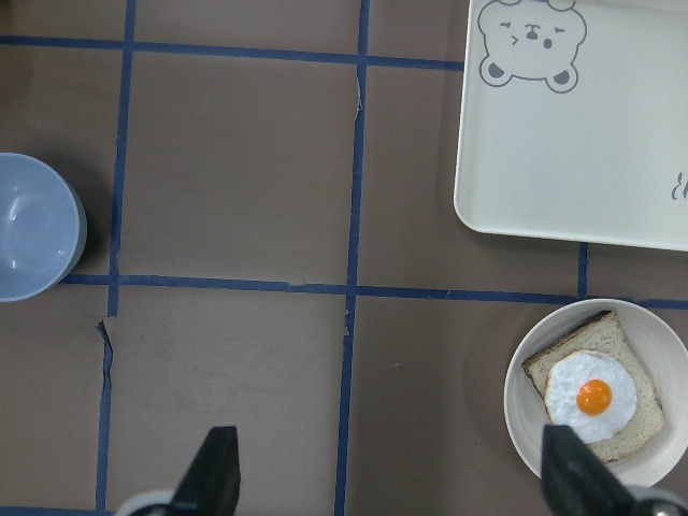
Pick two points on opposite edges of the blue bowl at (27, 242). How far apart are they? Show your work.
True size ≈ 11.8 cm
Edge pixels: (43, 162), (43, 290)
Size in the image = 290 − 162 = 128 px
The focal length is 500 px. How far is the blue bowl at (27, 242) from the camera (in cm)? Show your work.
Depth = focal length × true size ÷ size in the image = 500 × 11.8 ÷ 128 = 46.1 cm
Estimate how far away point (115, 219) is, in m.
0.503
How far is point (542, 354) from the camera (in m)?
0.499
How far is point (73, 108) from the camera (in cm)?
50.4
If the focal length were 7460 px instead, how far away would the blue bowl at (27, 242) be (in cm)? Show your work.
Depth = focal length × true size ÷ size in the image = 7460 × 11.8 ÷ 128 = 687.7 cm
